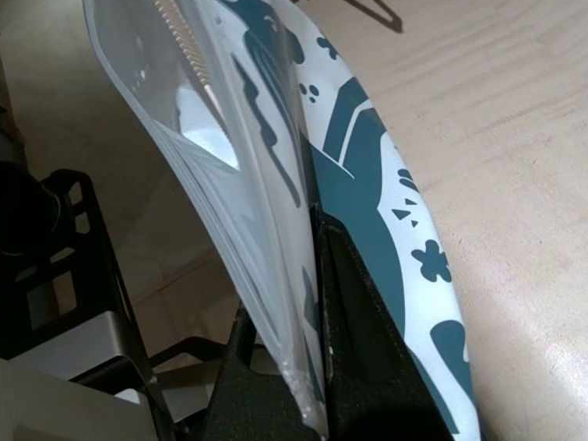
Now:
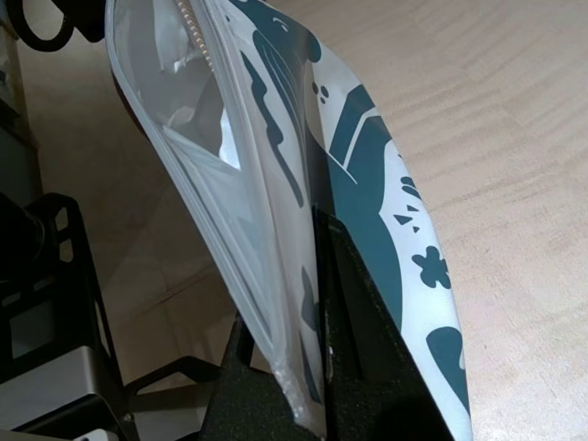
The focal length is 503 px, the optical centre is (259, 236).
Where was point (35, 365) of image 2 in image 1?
[59, 333]
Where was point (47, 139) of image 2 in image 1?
[34, 134]
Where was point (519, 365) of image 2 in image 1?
[572, 255]
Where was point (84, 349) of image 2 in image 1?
[108, 314]
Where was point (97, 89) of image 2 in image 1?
[85, 84]
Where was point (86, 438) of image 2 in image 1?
[120, 396]
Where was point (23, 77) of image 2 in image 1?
[6, 73]
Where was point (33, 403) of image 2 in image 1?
[60, 368]
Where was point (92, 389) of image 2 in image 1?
[119, 351]
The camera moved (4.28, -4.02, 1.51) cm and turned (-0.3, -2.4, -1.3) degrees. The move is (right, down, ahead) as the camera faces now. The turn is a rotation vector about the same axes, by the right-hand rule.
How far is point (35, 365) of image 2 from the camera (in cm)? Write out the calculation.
In image 1: (59, 333)
Lens distortion: small
Without the rotation = (59, 333) rotated by (0.3, 2.4, 1.3) degrees = (81, 325)
Shift in x = 81 - 35 = 46 px
Pixels from centre = 81 - 259 = -178 px
Depth = (focal length * move right - pixels from centre * move ahead) / shift = (503 * 4.28 - (-178) * 1.51) / 46 = (2152.84 - (-268.78)) / 46 = 2421.62 / 46 = 52.6 cm
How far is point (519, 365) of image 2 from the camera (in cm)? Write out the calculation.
In image 1: (572, 255)
Lens distortion: small
Without the rotation = (572, 255) rotated by (0.3, 2.4, 1.3) degrees = (601, 260)
Shift in y = 260 - 365 = -105 px
Pixels from centre = 260 - 236 = 24 px
Depth = (focal length * move down - pixels from centre * move ahead) / shift = (503 * (-4.02) - 24 * 1.51) / (-105) = (-2022.06 - 36.24) / (-105) = -2058.3 / (-105) = 19.6 cm
